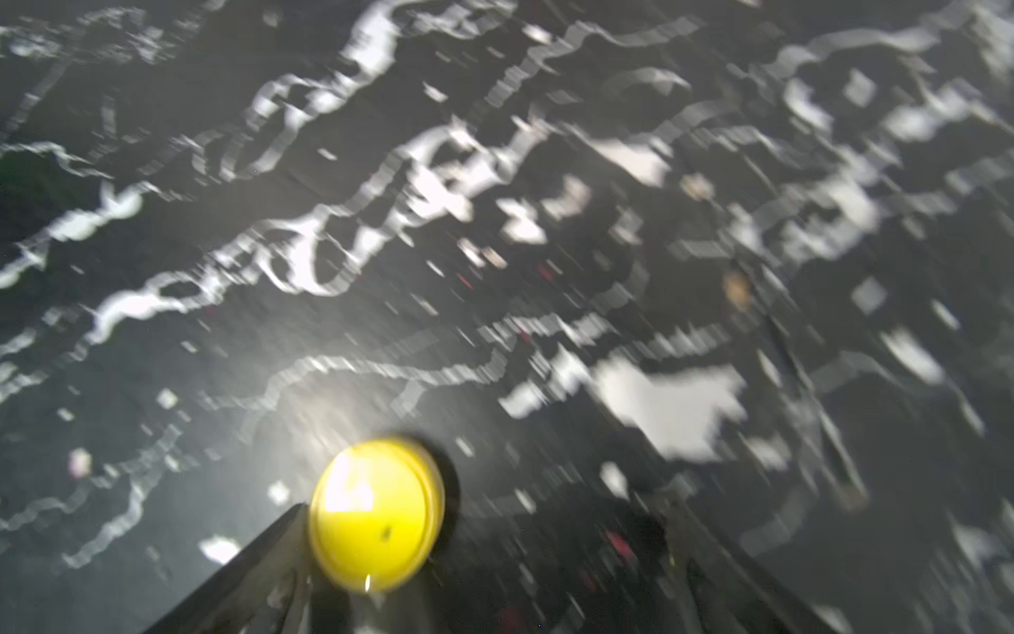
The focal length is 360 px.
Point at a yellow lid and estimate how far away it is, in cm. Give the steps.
Location: (378, 496)
Edge pixels: (309, 515), (442, 515)
Size in pixels = 442 − 309 = 133 px
Physical size ≈ 2.9 cm
Distance = focal length × physical size / size in pixels = 360 × 2.9 / 133 = 7.8 cm
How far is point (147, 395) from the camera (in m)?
0.095
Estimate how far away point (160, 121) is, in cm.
10.8
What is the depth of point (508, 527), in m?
0.086
